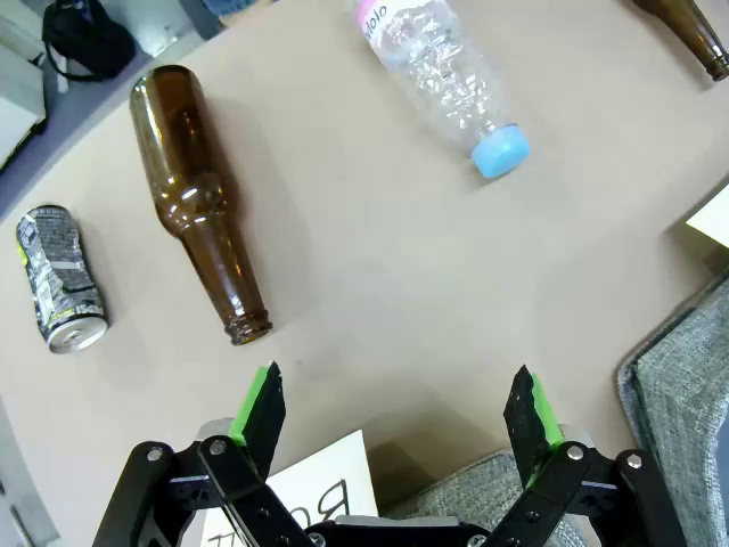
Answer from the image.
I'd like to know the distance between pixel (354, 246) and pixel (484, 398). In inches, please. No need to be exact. 4 inches
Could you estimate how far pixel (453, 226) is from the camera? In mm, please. 215 millimetres
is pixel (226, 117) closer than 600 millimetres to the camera Yes
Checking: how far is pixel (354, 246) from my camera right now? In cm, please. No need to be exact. 22 centimetres
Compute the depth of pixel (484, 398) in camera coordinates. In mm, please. 203 millimetres
